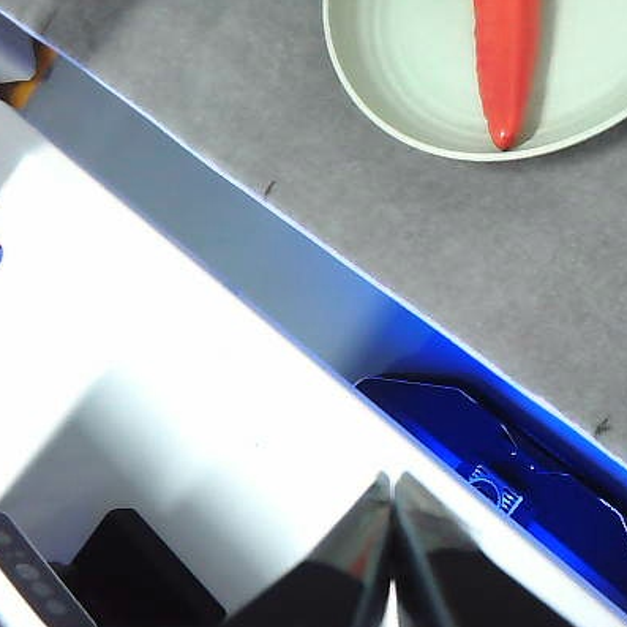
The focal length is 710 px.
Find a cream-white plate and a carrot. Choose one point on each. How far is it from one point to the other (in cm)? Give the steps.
Cream-white plate: pixel (619, 37), depth ≈ 33.3 cm
Carrot: pixel (506, 5), depth ≈ 33.3 cm
Difference in the image plane ≈ 5.5 cm
Depth difference = 33.3 - 33.3 = 0.0 cm
Straight-line distance = sqrt(difference in the image plane^2 + depth difference^2) = sqrt(5.5^2 + 0.0^2) = 5.5 cm
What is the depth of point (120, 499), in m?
0.398
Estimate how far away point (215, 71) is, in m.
0.418
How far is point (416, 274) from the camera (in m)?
0.356
